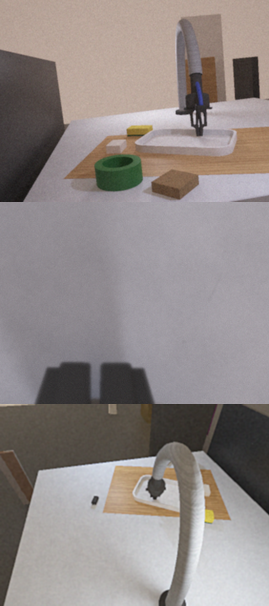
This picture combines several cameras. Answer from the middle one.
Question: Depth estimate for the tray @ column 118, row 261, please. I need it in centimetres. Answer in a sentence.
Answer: Relative to the camera, the tray @ column 118, row 261 sits at a depth of 9.7 cm.

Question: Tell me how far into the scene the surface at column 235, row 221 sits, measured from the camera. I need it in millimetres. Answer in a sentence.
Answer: Seen from the camera, the surface at column 235, row 221 lies at a depth of 101 mm.

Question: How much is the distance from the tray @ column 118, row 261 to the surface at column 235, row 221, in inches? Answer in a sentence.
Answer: The surface at column 235, row 221 lies at a distance from the tray @ column 118, row 261 of about 1.1 in.

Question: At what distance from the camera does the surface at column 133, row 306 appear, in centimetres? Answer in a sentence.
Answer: In this image, the depth of the surface at column 133, row 306 is roughly 9.9 cm.

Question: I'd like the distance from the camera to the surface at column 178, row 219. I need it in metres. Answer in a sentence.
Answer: The surface at column 178, row 219 appears at a camera distance of 0.099 m.

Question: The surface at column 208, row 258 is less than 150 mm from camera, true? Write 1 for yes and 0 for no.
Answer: 1

